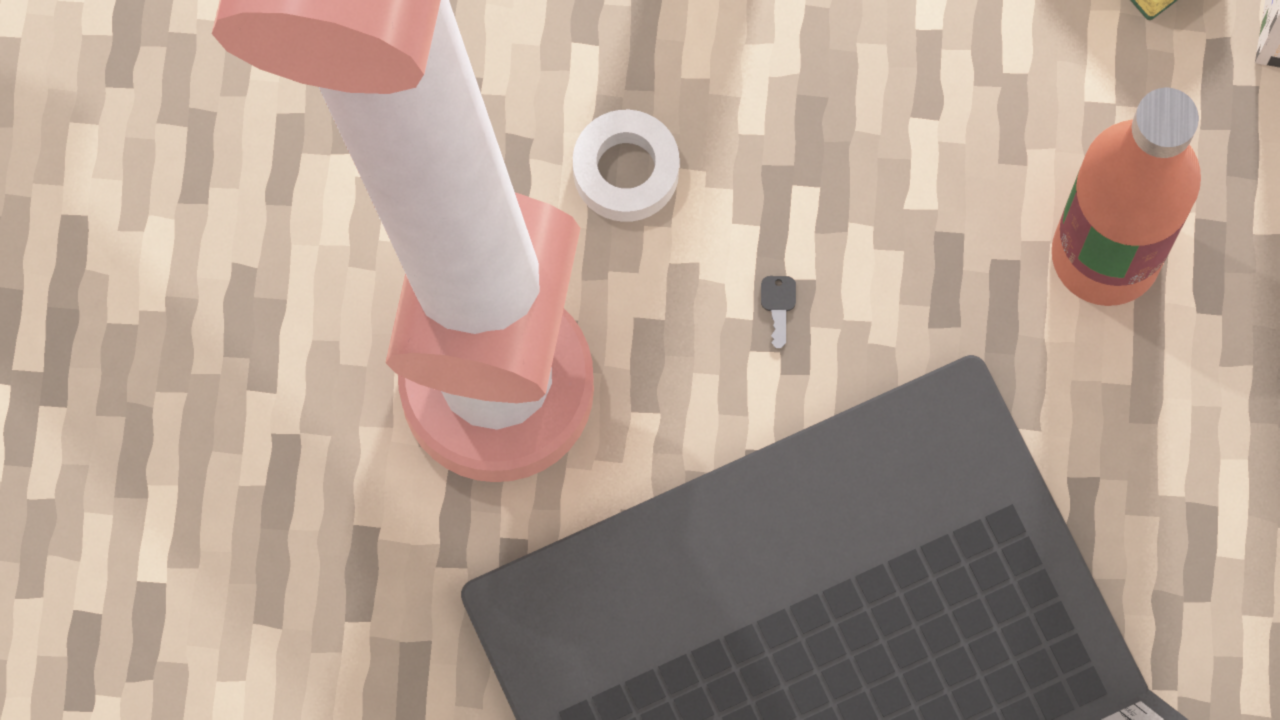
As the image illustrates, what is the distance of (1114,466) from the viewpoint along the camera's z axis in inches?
76.10

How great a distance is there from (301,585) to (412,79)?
0.641 metres

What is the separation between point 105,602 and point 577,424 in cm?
26.6

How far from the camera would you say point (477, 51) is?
1.991 meters

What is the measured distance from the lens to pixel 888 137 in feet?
6.492

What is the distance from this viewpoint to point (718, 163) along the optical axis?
6.480ft

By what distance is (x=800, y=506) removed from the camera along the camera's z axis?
191.5 centimetres

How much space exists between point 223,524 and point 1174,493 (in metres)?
0.505

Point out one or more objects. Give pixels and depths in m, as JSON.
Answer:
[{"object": "key", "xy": [778, 304], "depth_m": 1.952}, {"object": "bottle", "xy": [1129, 201], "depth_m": 1.803}]

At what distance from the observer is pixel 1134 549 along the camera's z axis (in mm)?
1922

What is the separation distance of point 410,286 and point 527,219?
0.213 feet

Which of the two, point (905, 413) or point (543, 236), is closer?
point (543, 236)

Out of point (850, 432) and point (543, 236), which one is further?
point (850, 432)

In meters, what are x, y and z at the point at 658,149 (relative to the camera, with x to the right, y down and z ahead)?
(0.010, -0.113, 1.957)

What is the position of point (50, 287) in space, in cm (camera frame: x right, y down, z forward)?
(-31.8, -3.9, 195.7)

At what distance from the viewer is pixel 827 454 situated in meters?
1.922

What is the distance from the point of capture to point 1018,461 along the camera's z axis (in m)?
1.921
